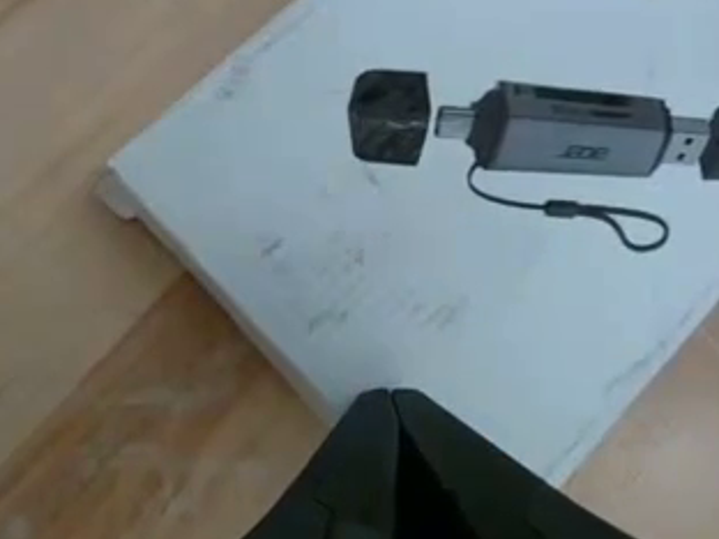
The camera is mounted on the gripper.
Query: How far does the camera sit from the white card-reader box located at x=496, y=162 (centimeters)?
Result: 10.4
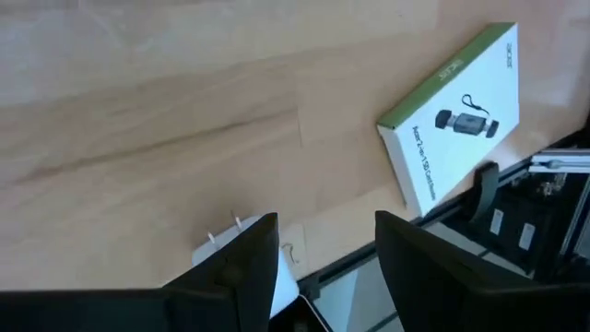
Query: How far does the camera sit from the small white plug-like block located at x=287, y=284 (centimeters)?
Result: 15.4
